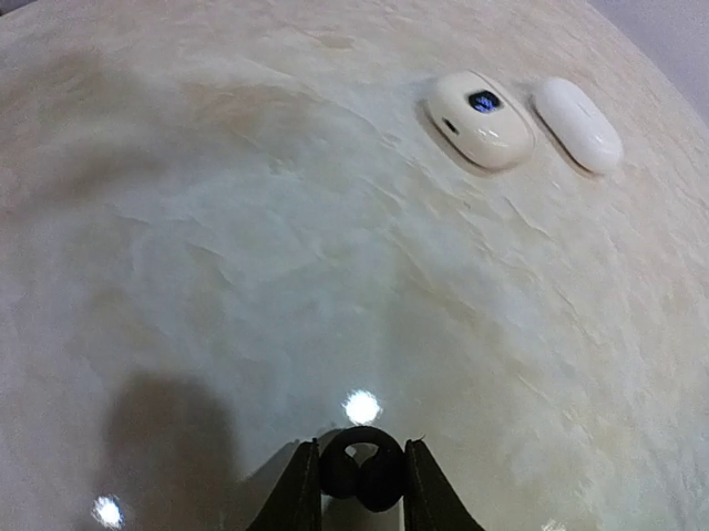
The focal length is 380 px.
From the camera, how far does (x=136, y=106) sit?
14.0cm

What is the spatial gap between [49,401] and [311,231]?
4.24 inches

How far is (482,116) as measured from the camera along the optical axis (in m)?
0.148

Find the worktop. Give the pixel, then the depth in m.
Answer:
(278, 222), 0.130 m

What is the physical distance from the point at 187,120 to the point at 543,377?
17.6 centimetres

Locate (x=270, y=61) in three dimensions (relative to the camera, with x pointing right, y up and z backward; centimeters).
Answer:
(-4.3, 10.1, -16.7)

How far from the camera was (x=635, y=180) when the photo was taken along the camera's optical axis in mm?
197

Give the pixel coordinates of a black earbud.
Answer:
[360, 476]

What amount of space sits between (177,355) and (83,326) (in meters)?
0.035

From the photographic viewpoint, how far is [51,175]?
11.7 cm

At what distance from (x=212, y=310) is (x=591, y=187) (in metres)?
0.197

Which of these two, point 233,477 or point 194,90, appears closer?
point 233,477

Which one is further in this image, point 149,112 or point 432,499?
point 149,112

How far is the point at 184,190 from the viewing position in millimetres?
127

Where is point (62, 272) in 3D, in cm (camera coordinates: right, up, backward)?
(-10.2, -0.3, -10.4)

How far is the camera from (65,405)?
87mm

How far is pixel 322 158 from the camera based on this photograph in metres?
0.146

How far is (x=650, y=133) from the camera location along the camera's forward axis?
239 mm

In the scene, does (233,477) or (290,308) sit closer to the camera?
(233,477)
